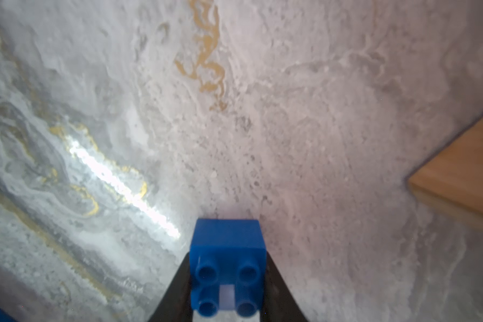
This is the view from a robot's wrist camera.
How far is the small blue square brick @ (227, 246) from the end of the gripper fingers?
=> The small blue square brick is 3 cm away.
